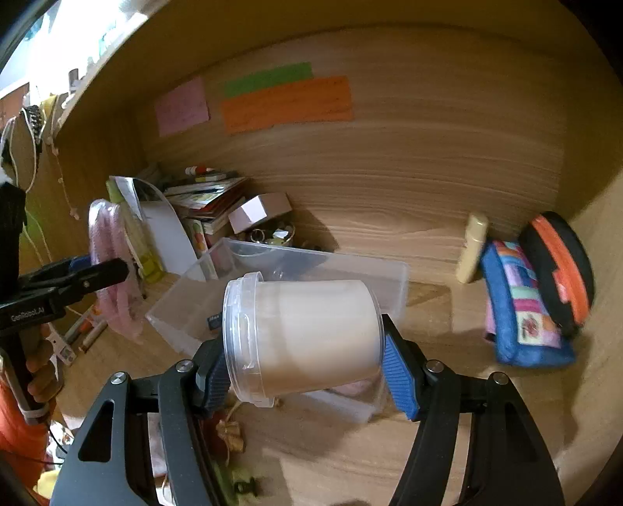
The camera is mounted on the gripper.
Estimate how far from the lens the cream-white filling is. Use centimeters. Format: JSON
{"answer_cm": 9.5}
How far does point <349, 63> lie from the point of view of this shot? Use centimeters. Format: JSON
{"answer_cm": 22.5}
At which pixel can you see a cream tube, and how far away, in centimeters? Format: JSON
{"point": [472, 248], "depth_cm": 25.9}
